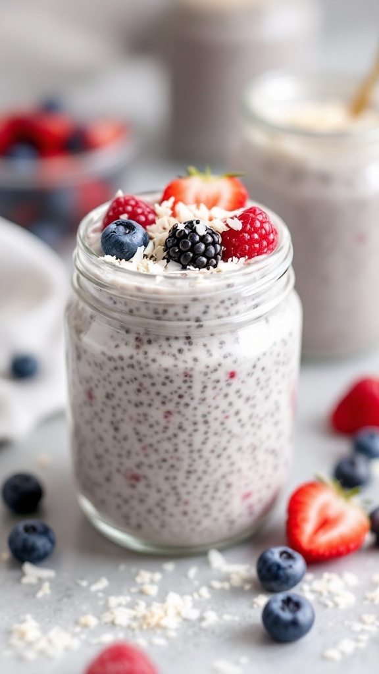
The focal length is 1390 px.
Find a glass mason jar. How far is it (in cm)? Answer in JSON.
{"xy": [182, 396], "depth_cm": 44.7}
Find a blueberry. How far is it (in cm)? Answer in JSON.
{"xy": [288, 617], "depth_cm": 44.0}
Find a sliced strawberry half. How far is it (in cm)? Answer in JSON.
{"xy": [208, 190], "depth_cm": 47.2}
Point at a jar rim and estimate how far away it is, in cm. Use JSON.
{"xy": [185, 278], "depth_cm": 43.5}
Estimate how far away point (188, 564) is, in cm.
48.1
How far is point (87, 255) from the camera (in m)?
0.453
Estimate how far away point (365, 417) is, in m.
0.553
